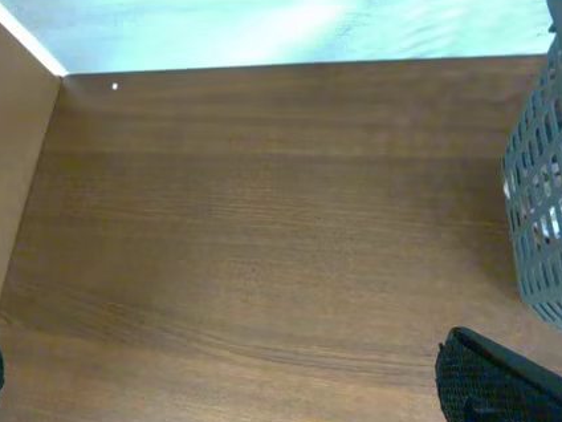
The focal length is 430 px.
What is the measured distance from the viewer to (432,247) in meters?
0.534

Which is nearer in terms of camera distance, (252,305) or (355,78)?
(252,305)

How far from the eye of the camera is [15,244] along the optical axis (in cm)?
62.0

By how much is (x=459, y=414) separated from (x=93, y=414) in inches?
22.00

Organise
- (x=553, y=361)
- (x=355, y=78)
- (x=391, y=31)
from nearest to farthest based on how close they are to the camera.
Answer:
(x=553, y=361) → (x=391, y=31) → (x=355, y=78)

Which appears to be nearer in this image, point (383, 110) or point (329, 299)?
point (329, 299)

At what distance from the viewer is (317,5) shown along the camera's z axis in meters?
0.532

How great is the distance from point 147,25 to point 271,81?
0.635 feet

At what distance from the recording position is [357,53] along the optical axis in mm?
613

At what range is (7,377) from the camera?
85mm

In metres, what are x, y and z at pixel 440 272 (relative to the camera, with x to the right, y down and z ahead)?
(0.183, 0.071, 0.524)

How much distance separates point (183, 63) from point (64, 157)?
24.4cm

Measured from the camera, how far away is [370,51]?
0.608 meters

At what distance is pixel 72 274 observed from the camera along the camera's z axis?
1.939 feet

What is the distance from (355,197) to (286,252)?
11.4 centimetres

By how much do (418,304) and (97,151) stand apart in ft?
1.662

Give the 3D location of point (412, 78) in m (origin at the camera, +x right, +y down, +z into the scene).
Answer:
(0.178, -0.181, 0.607)

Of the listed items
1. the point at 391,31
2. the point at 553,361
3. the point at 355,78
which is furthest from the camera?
the point at 355,78

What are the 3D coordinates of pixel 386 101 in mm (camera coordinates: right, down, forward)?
(141, -149, 602)

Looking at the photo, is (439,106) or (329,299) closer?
(329,299)

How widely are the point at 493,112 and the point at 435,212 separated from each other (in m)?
0.155

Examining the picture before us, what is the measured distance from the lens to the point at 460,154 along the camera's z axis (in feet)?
1.852

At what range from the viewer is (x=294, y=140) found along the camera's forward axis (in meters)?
0.605
